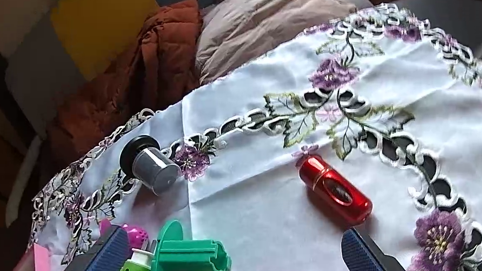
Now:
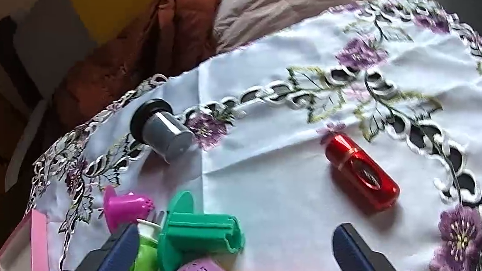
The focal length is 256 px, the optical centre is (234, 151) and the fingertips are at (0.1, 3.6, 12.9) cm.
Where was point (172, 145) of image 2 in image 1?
[158, 178]
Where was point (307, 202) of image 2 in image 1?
[285, 223]
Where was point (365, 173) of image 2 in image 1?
[338, 191]
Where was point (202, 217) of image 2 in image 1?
[190, 243]
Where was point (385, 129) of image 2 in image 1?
[358, 145]
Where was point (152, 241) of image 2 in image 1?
[146, 268]
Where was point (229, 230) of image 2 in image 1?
[213, 254]
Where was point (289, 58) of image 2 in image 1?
[265, 85]
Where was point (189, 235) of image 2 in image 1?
[178, 259]
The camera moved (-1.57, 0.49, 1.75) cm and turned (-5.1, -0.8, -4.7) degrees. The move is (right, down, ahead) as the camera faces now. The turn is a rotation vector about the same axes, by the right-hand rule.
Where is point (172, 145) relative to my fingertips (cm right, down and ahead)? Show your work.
Match in image 1: (158, 178)
Lens distortion: too large to triangulate
Estimated depth ≈ 25.3 cm
Right of the camera ≈ -6.3 cm
Down from the camera ≈ -0.6 cm
From the fingertips = (right, down, depth) - fingertips = (-6.3, -0.6, 25.3) - (0.1, 3.6, 12.9) = (-6.4, -4.2, 12.4) cm
Between the fingers? no
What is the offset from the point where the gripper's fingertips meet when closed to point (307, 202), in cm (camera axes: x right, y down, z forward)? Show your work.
Match in image 1: (285, 223)
Lens distortion: small
With the camera's turn undone = (285, 223) rotated by (5.1, 0.8, 4.7) degrees = (283, 203)
Disparity in x = 283 - 307 = -24 px
Pixels from centre = 283 - 234 = 49 px
Depth = (focal length × move right - pixels from centre × move ahead) / disparity = (256 × (-1.57) - 49 × 1.75) / (-24) = (-401.92 - 85.75) / (-24) = -487.67 / (-24) = 20.3 cm
Right of the camera ≈ 6.0 cm
Down from the camera ≈ 4.2 cm
From the fingertips = (right, down, depth) - fingertips = (6.0, 4.2, 20.3) - (0.1, 3.6, 12.9) = (5.9, 0.6, 7.4) cm
Between the fingers? no
